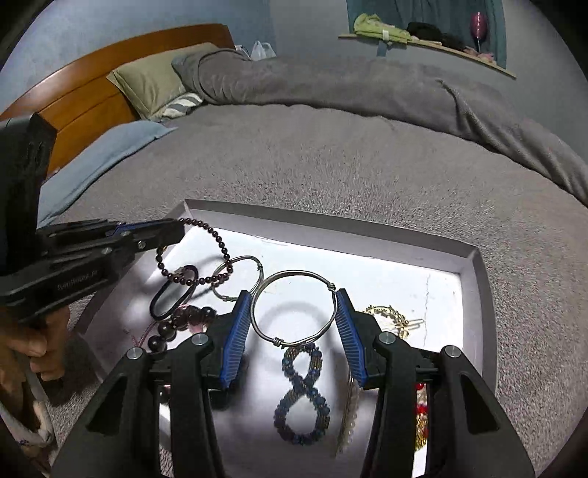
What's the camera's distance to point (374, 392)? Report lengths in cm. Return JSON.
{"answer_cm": 10.9}
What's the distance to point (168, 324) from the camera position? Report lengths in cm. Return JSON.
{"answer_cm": 15.1}
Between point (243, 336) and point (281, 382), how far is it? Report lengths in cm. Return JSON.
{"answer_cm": 5.4}
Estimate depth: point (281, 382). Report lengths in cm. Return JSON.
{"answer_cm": 12.3}
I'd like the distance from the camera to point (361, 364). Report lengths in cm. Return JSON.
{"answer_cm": 6.8}
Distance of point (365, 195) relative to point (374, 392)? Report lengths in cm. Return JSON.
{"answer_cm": 20.7}
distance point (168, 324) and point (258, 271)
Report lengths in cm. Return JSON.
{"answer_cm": 8.9}
